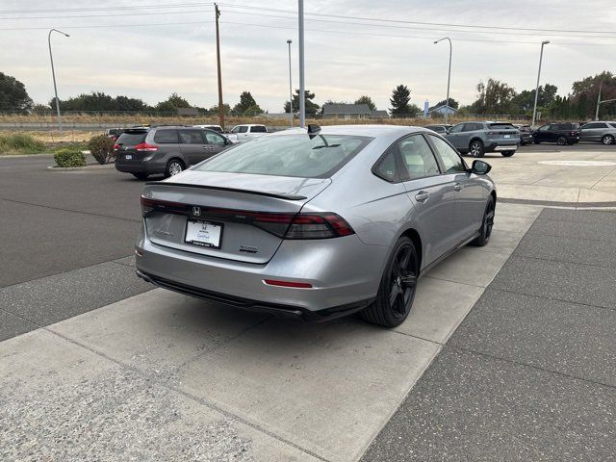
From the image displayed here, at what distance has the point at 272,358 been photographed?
3.29m

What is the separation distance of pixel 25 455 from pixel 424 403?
6.95ft

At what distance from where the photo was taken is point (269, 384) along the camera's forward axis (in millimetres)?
2965

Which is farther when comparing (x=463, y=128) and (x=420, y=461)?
(x=463, y=128)

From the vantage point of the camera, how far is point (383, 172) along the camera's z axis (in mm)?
3646

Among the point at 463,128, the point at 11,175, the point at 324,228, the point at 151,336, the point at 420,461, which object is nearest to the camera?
the point at 420,461

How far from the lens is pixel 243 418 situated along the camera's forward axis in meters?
2.63

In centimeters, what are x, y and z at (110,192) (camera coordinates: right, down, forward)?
(-483, -93, 1160)

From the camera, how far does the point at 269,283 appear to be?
2908 mm

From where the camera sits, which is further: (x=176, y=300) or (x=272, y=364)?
(x=176, y=300)

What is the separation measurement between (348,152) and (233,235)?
1178 mm

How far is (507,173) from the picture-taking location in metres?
14.6

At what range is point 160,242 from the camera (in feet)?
11.4

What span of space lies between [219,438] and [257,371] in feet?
2.26

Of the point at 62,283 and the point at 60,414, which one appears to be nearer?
the point at 60,414

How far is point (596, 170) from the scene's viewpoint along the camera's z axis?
48.8 feet

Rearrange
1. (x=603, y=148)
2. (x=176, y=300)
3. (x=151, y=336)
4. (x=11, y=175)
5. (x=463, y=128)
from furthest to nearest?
1. (x=603, y=148)
2. (x=463, y=128)
3. (x=11, y=175)
4. (x=176, y=300)
5. (x=151, y=336)

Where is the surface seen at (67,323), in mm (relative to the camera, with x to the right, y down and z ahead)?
(-1931, 747, 3818)

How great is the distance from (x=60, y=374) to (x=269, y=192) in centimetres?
179

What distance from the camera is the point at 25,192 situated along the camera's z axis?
38.2 feet

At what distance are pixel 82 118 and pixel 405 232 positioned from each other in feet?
233

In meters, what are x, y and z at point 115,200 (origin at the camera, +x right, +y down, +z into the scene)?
(-4.18, -0.66, 10.28)

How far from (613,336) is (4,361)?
14.5ft
